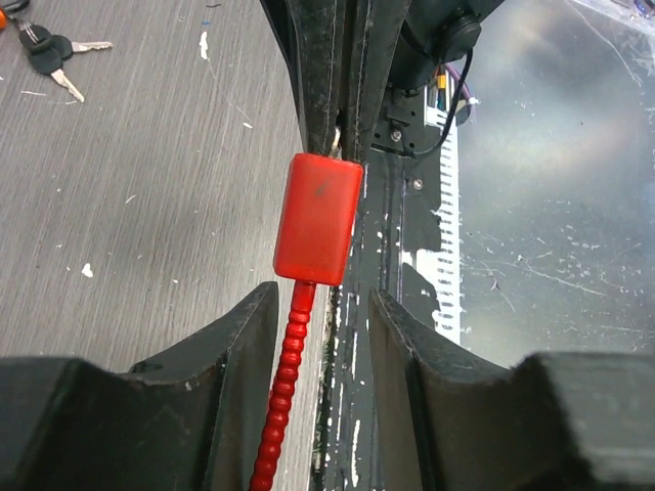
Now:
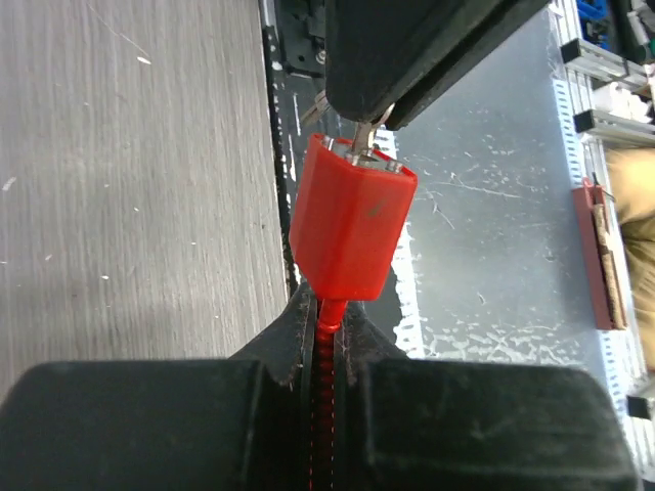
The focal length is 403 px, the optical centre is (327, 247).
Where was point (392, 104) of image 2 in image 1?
moved
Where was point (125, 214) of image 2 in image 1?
[204, 235]
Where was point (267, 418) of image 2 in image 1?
on the gripper
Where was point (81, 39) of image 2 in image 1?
[207, 107]
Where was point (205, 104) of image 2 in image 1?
[287, 162]
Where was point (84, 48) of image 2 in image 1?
[207, 113]
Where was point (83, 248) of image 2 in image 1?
[166, 254]
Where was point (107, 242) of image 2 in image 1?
[185, 254]
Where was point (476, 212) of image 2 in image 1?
[544, 299]
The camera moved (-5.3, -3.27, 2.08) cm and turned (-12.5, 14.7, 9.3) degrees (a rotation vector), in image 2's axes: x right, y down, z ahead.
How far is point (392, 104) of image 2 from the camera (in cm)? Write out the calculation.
In image 1: it moved, so can't triangulate
Estimated depth ≈ 8.5 cm
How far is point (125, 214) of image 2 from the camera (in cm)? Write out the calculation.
In image 1: (204, 235)
Lens distortion: small
Corrected for the turn = (204, 235) rotated by (12.5, -14.7, -9.3) degrees = (65, 170)
Disparity in x = 65 − 125 = -60 px
Pixels from centre = 65 − 327 = -262 px
Depth = (focal length × move right − pixels from centre × move ahead) / disparity = (403 × (-5.3) − (-262) × 2.08) / (-60) = (-2135.9 − (-544.96)) / (-60) = -1590.94 / (-60) = 26.5 cm
